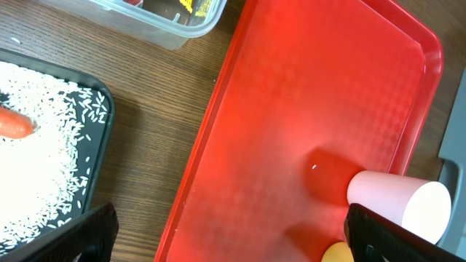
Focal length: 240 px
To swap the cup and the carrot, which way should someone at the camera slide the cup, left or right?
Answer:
Left.
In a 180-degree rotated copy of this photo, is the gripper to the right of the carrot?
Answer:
No.
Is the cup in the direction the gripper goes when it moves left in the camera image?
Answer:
No.
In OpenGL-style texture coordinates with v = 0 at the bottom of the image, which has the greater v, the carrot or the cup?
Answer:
The carrot.
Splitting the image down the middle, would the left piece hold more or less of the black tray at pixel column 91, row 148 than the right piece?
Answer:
More.
